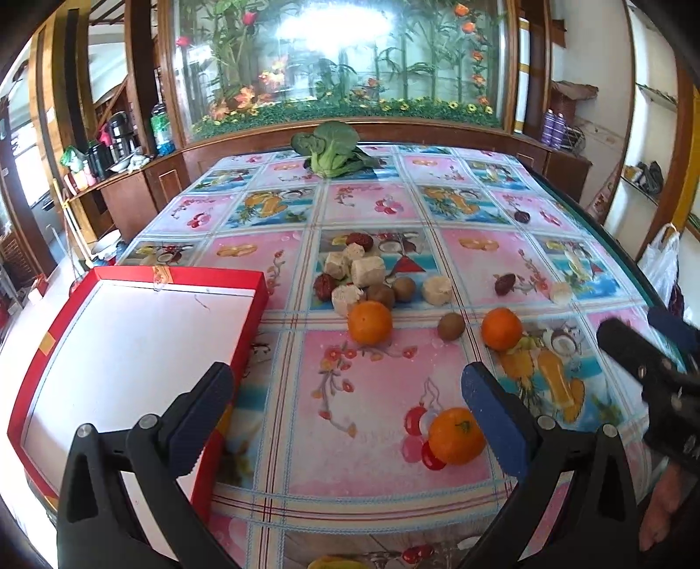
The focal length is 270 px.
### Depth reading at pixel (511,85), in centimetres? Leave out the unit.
88

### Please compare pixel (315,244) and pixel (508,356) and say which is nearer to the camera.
pixel (508,356)

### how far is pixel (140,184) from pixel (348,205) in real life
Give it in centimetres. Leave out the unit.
132

